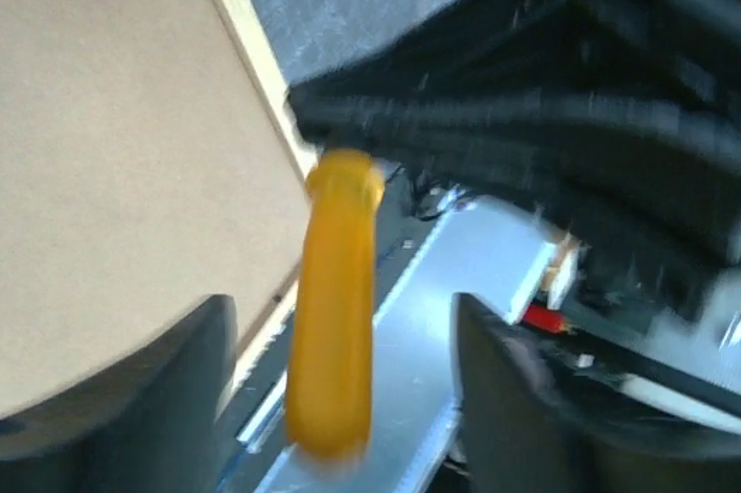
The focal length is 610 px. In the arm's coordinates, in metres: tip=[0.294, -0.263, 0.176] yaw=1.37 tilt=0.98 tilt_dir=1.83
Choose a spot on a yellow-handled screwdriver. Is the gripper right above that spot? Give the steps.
Yellow-handled screwdriver: at (327, 396)
Where the gripper would land: (6, 154)
Error right in the picture ≈ -0.036 m (as if seen from straight overhead; perspective puts the point's pixel right of the landing spot)
Error up in the picture ≈ 0.012 m (as if seen from straight overhead; perspective puts the point's pixel below the landing spot)
Picture right, in the arm's axes = (cos(yaw), sin(yaw)) = (cos(1.37), sin(1.37)) = (0.199, 0.980)
Picture up, in the arm's axes = (-sin(yaw), cos(yaw)) = (-0.980, 0.199)
Move = error right × picture right + error up × picture up = -0.036 × (0.199, 0.980) + 0.012 × (-0.980, 0.199) = (-0.019, -0.033) m
Target = tip + move = (0.294, -0.263) + (-0.019, -0.033) = (0.275, -0.296) m
Distance to move = √((-0.019)² + (-0.033)²) = 0.038 m
Lined up (within 0.02 m)? 0.038 ≥ 0.02, so no
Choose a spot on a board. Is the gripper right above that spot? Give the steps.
Board: at (23, 158)
Where the gripper would land: (6, 154)
Error right in the picture ≈ 0.006 m
Error up in the picture ≈ -0.005 m
Picture right, in the arm's axes = (cos(yaw), sin(yaw)) = (cos(1.37), sin(1.37)) = (0.199, 0.980)
Picture up, in the arm's axes = (-sin(yaw), cos(yaw)) = (-0.980, 0.199)
Move = error right × picture right + error up × picture up = 0.006 × (0.199, 0.980) + (-0.005) × (-0.980, 0.199) = (0.006, 0.005) m
Target = tip + move = (0.294, -0.263) + (0.006, 0.005) = (0.300, -0.258) m
Distance to move = √(0.006² + 0.005²) = 0.008 m
Lined up (within 0.02 m)? 0.008 < 0.02, so yes
